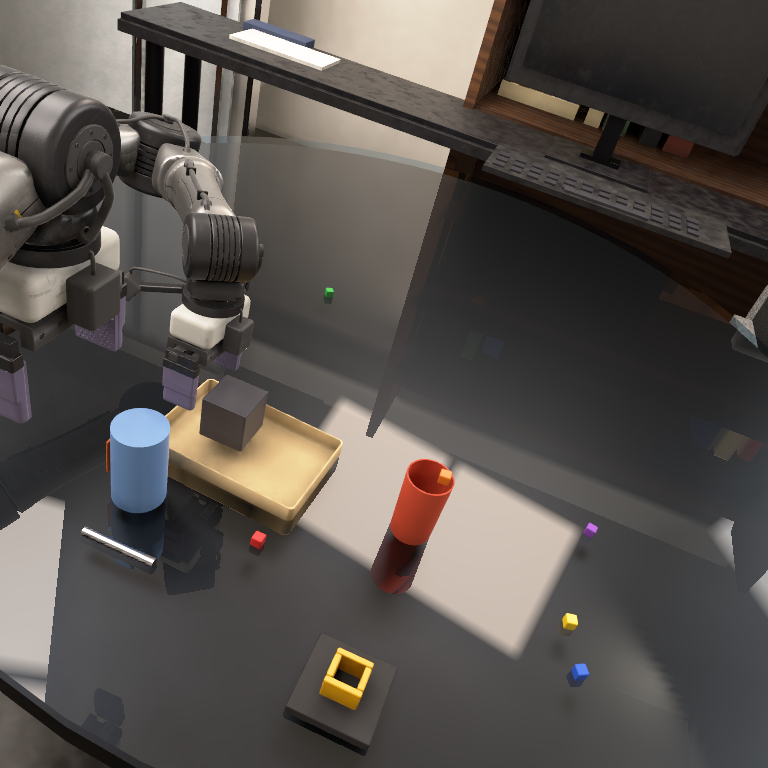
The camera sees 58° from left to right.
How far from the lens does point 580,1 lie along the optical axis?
214.4cm

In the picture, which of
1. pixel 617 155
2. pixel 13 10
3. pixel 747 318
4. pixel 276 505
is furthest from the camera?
pixel 13 10

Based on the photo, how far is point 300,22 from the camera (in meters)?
3.535

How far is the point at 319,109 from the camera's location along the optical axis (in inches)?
147.48

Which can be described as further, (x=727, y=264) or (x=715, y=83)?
(x=727, y=264)

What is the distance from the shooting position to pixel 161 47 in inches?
102.61

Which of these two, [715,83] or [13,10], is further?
[13,10]

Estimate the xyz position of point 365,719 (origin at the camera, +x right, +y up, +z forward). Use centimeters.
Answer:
(-1.8, -33.0, 68.1)

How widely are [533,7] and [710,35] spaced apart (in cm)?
54.1

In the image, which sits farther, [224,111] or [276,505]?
[224,111]

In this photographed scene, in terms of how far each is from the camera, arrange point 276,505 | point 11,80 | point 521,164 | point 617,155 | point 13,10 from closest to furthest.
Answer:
point 11,80, point 276,505, point 521,164, point 617,155, point 13,10

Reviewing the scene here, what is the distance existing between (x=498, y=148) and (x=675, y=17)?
2.077ft

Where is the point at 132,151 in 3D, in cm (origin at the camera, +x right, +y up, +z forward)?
(-33.9, 31.3, 93.2)

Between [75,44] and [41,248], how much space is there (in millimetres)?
3561

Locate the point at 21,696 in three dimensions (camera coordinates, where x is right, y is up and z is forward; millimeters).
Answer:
(-345, -298, 659)

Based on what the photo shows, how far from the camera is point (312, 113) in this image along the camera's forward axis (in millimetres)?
3771

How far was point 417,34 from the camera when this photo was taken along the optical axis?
338.6 centimetres

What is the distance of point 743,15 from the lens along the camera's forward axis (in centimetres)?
203.1

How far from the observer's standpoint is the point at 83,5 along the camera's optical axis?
3.247 metres

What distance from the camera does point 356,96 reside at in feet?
7.891

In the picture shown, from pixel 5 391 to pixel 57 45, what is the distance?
363.3 centimetres

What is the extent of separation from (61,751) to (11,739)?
0.094 m

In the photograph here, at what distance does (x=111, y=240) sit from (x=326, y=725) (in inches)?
19.15
